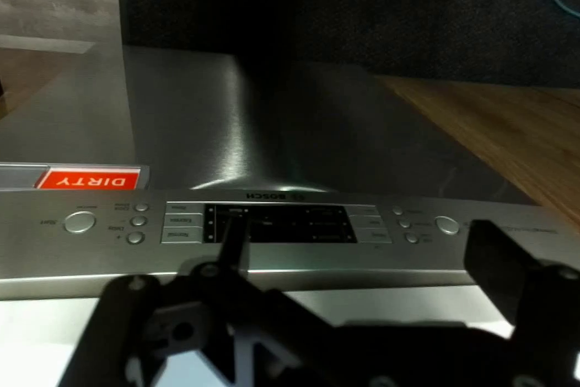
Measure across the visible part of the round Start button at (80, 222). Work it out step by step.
True size ≈ 2.2 cm
Endpoints: (64, 222), (95, 222)
Size in pixels = 95 − 64 = 31 px
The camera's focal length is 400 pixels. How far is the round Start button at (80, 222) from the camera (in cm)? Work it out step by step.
Distance = focal length × true size / size in pixels = 400 × 2.2 / 31 = 28.4 cm
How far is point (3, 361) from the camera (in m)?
0.22
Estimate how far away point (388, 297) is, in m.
0.29
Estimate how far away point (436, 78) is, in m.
1.06
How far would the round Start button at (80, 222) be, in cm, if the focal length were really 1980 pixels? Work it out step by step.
Distance = focal length × true size / size in pixels = 1980 × 2.2 / 31 = 140.5 cm
